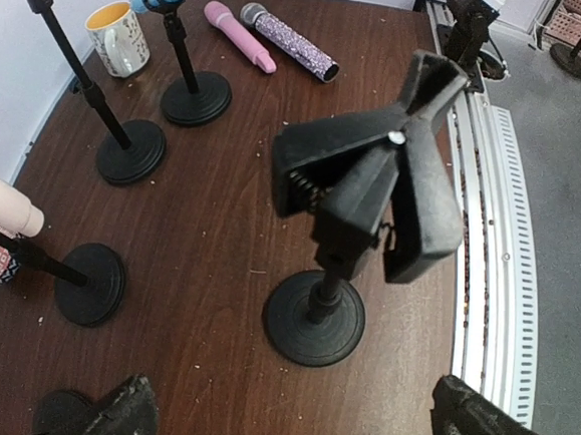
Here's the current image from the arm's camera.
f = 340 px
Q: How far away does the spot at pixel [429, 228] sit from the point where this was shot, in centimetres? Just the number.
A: 7.1
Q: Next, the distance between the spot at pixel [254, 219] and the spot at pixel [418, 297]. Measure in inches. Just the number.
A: 8.7
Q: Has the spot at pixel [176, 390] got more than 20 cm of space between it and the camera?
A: Yes
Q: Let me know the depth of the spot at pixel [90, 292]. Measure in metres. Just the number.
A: 0.358
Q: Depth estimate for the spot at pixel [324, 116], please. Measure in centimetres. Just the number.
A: 48.2
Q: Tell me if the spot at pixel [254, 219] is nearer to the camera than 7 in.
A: No
